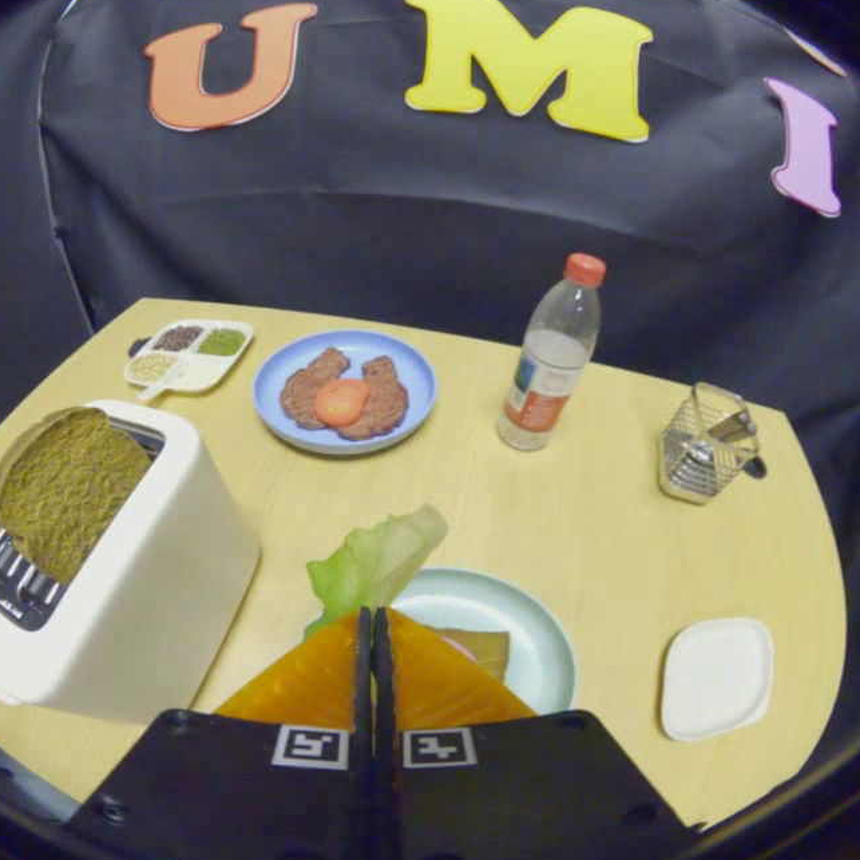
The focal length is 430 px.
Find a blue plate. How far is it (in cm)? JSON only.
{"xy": [361, 347], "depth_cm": 52.5}
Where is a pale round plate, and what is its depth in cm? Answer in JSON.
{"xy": [456, 597], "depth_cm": 30.0}
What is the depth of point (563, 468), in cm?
41.8
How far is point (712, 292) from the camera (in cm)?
52.0
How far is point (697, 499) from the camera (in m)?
0.37
